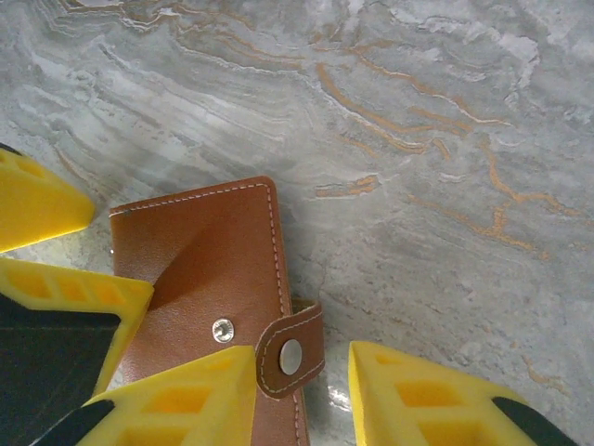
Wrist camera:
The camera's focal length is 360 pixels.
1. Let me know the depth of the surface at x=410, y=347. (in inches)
5.0 inches
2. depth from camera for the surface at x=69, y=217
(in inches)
6.4 inches
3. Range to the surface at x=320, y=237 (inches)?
5.5 inches
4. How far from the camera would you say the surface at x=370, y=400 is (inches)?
2.8 inches
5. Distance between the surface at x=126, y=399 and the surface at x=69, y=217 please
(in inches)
4.9 inches
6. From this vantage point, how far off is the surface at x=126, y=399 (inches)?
2.6 inches
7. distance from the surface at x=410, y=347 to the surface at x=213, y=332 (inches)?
2.8 inches
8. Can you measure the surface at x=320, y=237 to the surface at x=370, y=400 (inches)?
2.9 inches
